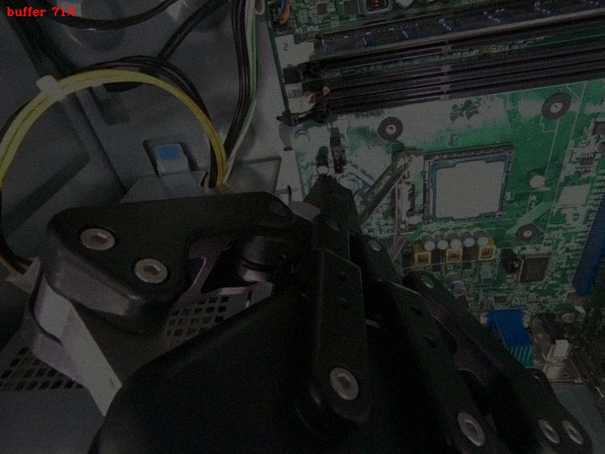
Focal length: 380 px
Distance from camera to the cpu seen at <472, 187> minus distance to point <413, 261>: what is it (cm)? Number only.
-3.5
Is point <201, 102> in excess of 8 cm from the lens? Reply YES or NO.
YES
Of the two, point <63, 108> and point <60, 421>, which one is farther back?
point <63, 108>
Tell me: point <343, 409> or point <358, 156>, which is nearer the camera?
point <343, 409>
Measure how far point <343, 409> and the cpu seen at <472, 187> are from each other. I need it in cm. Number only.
16.2
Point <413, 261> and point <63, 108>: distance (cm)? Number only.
20.9
